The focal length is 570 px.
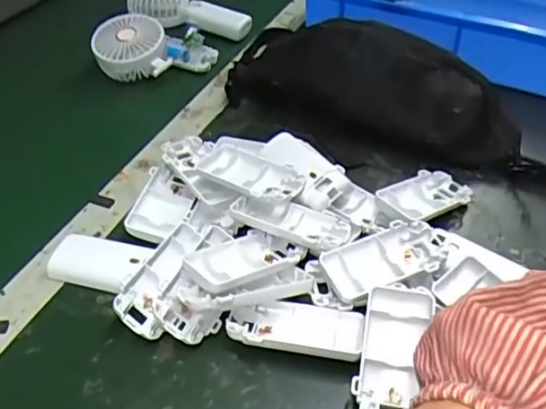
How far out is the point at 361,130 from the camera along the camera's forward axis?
580 millimetres

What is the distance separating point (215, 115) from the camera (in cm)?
64.6

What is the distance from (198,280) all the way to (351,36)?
293 millimetres

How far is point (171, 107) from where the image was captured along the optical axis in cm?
75.2

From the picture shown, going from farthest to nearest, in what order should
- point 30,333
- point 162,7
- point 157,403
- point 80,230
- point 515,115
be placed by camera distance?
point 162,7 > point 515,115 > point 80,230 > point 30,333 > point 157,403

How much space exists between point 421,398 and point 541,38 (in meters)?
0.496

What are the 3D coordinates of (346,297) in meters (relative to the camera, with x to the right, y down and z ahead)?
(0.053, 0.067, 0.412)

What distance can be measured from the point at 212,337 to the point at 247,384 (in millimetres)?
43

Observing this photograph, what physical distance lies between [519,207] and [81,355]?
15.46 inches

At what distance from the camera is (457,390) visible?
9.90 inches

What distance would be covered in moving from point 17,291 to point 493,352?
13.88 inches

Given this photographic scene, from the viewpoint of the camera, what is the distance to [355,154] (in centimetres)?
58.9

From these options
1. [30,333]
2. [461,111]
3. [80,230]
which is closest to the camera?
[30,333]

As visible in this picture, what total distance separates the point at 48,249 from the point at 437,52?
0.411 m

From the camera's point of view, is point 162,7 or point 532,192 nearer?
point 532,192

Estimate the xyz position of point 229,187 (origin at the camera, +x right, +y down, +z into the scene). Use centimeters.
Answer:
(-3.7, -1.4, 48.4)

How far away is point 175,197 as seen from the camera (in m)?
0.517

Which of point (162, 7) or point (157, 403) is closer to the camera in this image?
point (157, 403)

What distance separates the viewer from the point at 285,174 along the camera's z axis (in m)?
0.492

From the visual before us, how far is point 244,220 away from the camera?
0.454 metres

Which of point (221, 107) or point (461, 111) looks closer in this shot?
point (461, 111)

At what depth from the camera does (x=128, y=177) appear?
1.782 ft

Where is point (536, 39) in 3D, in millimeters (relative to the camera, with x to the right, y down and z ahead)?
(289, -181, 623)
